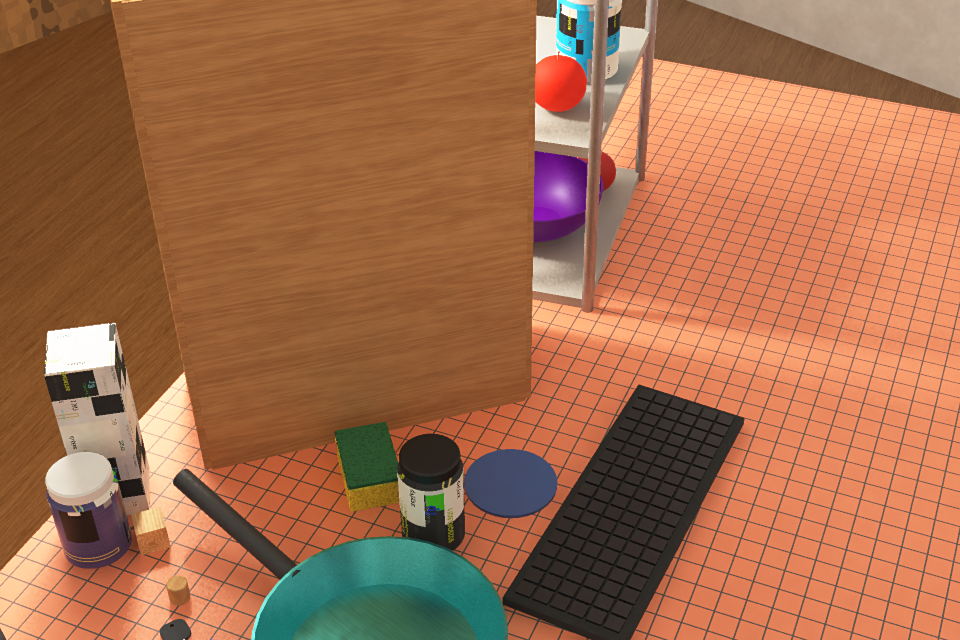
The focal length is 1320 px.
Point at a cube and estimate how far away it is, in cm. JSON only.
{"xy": [150, 531], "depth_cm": 135.7}
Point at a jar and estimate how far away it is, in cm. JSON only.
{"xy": [432, 490], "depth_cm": 130.0}
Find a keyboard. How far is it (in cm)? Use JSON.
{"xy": [625, 517], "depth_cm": 138.2}
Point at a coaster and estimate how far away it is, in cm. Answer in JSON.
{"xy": [510, 483], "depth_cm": 144.1}
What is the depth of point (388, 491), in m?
1.41
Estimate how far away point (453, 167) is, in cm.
132.6
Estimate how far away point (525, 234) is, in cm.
140.5
